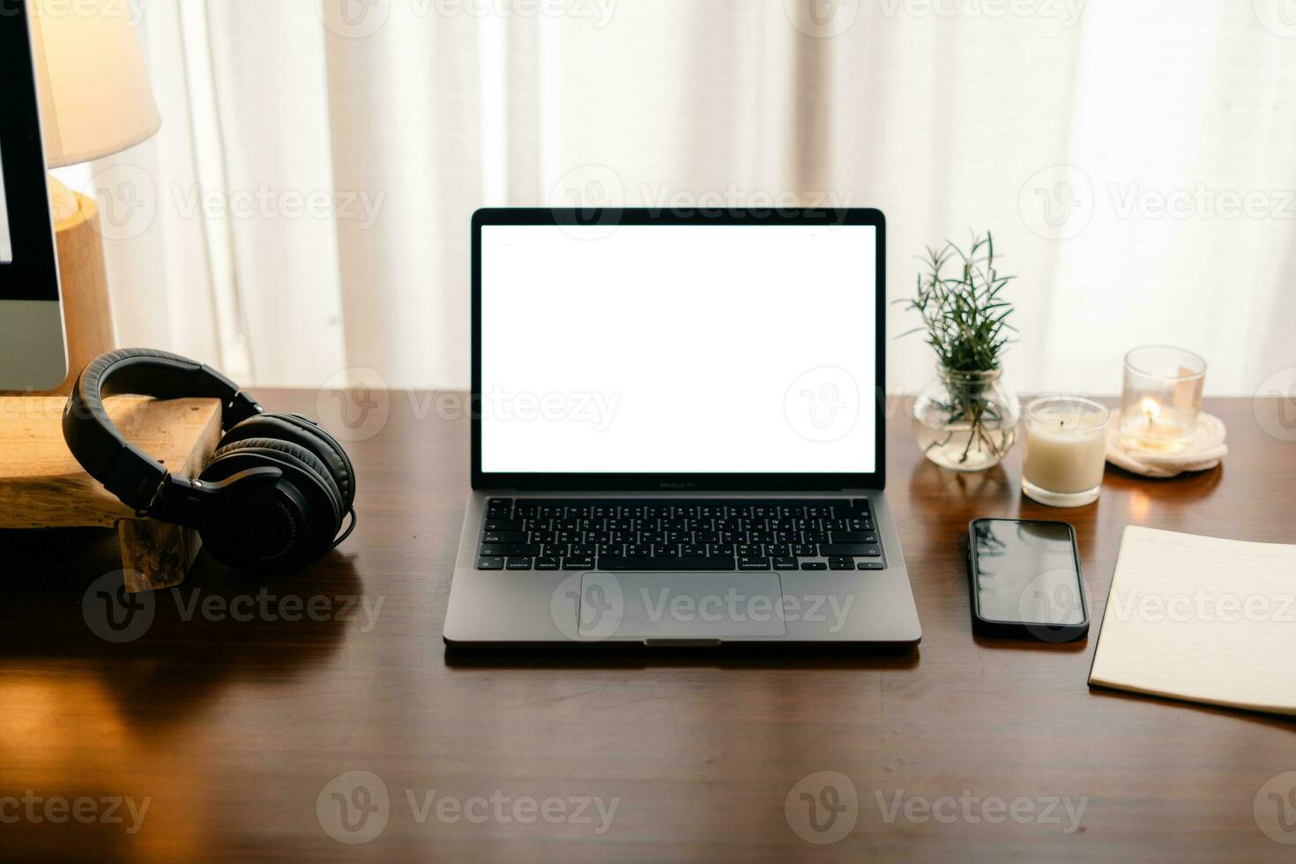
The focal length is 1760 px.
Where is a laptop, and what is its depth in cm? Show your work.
Location: (678, 434)
Edges: (651, 212), (705, 644)
Size in pixels = √((705 - 651)² + (644 - 212)²) = 435 px
Physical size ≈ 31.6 cm
Distance = focal length · physical size / size in pixels = 1760 · 31.6 / 435 = 127.9 cm
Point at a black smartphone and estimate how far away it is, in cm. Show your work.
Location: (1026, 580)
Edges: (979, 519), (1072, 639)
Size in pixels = √((1072 - 979)² + (639 - 519)²) = 152 px
Physical size ≈ 10.3 cm
Distance = focal length · physical size / size in pixels = 1760 · 10.3 / 152 = 119.3 cm
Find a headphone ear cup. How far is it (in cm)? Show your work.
Location: (272, 507)
Edges: (200, 478), (344, 513)
Size in pixels = √((344 - 200)² + (513 - 478)²) = 148 px
Physical size ≈ 10.0 cm
Distance = focal length · physical size / size in pixels = 1760 · 10.0 / 148 = 118.9 cm
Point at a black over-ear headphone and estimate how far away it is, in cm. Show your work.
Location: (242, 478)
Edges: (74, 390), (349, 532)
Size in pixels = √((349 - 74)² + (532 - 390)²) = 309 px
Physical size ≈ 20.9 cm
Distance = focal length · physical size / size in pixels = 1760 · 20.9 / 309 = 119.0 cm
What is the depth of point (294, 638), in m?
1.161
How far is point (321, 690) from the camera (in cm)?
111.2
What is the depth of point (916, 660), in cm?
113.5
